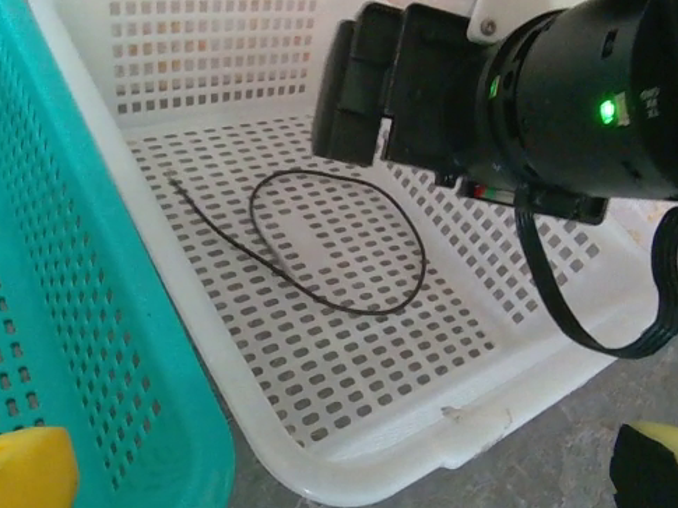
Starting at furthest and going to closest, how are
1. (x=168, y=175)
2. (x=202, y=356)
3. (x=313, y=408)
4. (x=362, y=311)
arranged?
(x=168, y=175) > (x=362, y=311) > (x=313, y=408) > (x=202, y=356)

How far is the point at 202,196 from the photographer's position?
0.38m

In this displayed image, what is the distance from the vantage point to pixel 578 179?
14.4cm

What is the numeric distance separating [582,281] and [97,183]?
28.4cm

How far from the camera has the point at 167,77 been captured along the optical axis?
15.74 inches

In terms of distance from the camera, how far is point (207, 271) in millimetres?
344

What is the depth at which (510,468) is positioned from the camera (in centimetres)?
33.0

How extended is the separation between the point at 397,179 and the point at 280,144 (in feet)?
0.32

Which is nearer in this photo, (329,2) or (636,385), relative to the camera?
(636,385)

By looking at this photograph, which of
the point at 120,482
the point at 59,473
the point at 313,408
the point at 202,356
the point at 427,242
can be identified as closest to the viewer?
the point at 59,473

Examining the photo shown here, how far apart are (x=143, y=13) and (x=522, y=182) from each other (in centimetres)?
30.2

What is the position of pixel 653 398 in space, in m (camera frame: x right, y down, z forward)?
(0.230, 0.106, 0.402)

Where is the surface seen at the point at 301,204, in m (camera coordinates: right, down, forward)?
(-0.028, -0.037, 0.407)

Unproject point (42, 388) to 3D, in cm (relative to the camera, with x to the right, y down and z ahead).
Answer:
(-14.9, 6.8, 27.3)

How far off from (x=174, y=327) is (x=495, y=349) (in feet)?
0.80

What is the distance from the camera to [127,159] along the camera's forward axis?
0.25 m

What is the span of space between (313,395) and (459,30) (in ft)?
0.68

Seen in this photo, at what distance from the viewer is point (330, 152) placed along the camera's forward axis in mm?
235

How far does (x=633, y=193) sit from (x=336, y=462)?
0.417 ft

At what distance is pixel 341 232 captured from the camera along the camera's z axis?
40.2 cm

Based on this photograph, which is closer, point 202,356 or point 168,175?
point 202,356

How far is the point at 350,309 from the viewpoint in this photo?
1.165 feet
